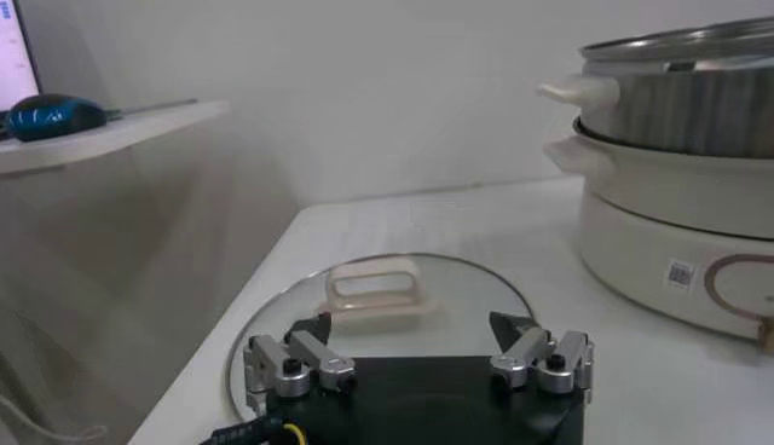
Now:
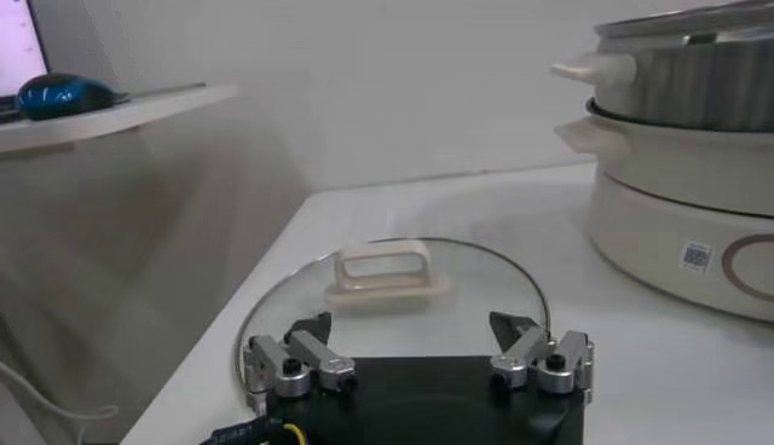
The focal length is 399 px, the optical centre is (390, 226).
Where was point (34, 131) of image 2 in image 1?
[24, 154]
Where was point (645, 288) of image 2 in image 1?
[632, 305]
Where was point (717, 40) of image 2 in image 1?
[696, 68]
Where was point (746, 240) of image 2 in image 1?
[728, 259]
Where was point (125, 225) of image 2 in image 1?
[115, 239]
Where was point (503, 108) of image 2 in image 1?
[493, 123]
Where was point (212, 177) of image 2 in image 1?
[204, 191]
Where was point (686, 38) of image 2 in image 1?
[666, 65]
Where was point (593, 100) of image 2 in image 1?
[579, 120]
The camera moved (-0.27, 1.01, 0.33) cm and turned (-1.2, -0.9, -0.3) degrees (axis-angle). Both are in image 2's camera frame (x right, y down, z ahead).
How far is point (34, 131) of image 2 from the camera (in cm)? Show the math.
Same point in image 1: (24, 154)
Lens distortion: small
Without the rotation = (24, 154) rotated by (1.2, 0.9, 0.3) degrees = (34, 145)
Shift in y = 145 - 131 = 14 px
Pixels from centre = 145 - 226 = -81 px
Depth = (focal length * move down - pixels from centre * move ahead) / shift = (399 * 1.01 - (-81) * 0.33) / 14 = (402.99 - (-26.73)) / 14 = 429.72 / 14 = 30.7 cm
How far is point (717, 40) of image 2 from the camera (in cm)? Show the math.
Same point in image 1: (696, 68)
Lens distortion: small
Without the rotation = (696, 68) rotated by (1.2, 0.9, 0.3) degrees = (710, 58)
Shift in y = 58 - 40 = 18 px
Pixels from centre = 58 - 226 = -168 px
Depth = (focal length * move down - pixels from centre * move ahead) / shift = (399 * 1.01 - (-168) * 0.33) / 18 = (402.99 - (-55.44)) / 18 = 458.43 / 18 = 25.5 cm
